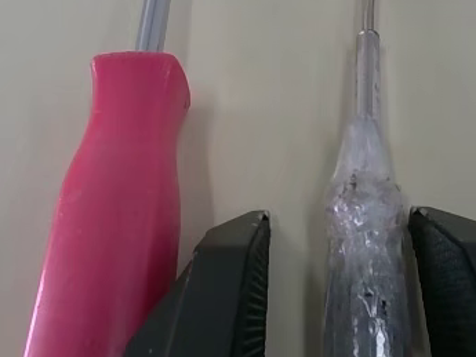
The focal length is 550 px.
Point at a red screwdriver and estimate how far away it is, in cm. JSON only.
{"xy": [111, 258], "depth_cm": 8.6}
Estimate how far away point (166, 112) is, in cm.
10.2
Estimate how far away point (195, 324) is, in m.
0.066
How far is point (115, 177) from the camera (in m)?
0.094
